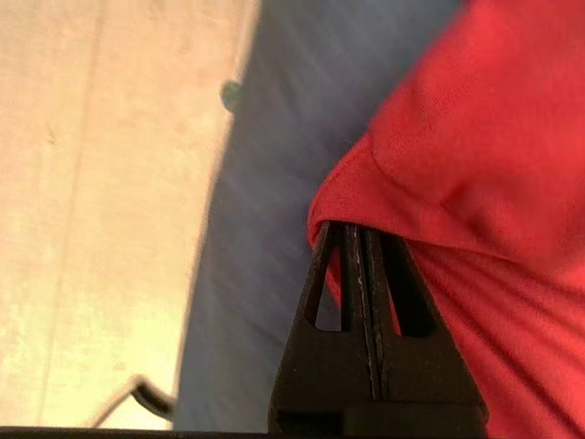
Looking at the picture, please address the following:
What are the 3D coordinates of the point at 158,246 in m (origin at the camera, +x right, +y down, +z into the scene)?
(-0.233, 0.047, 0.710)

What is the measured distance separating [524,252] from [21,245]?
2.583 ft

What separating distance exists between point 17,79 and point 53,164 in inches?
5.74

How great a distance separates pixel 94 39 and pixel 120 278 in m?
0.403

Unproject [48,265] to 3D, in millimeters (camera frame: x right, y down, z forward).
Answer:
(-416, 79, 703)

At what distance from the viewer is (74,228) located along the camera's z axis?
701 mm

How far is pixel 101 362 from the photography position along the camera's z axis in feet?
2.370

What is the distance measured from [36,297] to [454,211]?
775mm

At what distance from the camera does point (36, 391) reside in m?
0.720

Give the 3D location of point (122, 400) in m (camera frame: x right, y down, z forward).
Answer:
(-0.306, 0.328, 0.729)

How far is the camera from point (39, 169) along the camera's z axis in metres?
0.691

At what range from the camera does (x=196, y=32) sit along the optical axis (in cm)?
68.7

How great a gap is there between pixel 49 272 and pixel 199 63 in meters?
0.442

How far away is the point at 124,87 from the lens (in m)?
0.687

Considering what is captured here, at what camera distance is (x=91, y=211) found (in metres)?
0.700

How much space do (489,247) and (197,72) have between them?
666 millimetres

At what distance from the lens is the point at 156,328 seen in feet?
2.372

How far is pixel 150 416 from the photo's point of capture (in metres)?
0.726
